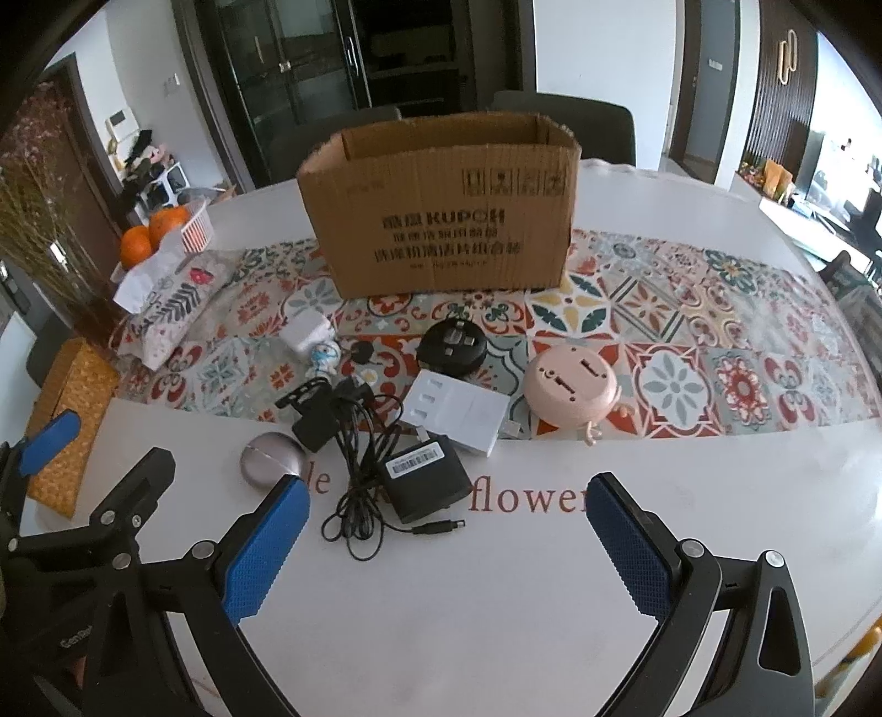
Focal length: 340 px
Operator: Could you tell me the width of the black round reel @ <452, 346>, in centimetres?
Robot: about 5.5 cm
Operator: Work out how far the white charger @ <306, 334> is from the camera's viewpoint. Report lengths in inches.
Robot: about 11.5 in
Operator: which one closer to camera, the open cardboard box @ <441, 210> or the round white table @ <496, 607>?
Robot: the round white table
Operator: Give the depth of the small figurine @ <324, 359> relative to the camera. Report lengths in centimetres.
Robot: about 28.3 cm
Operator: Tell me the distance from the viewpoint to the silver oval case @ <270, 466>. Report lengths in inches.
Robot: about 8.8 in
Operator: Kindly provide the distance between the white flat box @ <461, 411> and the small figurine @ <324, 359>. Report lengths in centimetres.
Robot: about 12.8 cm
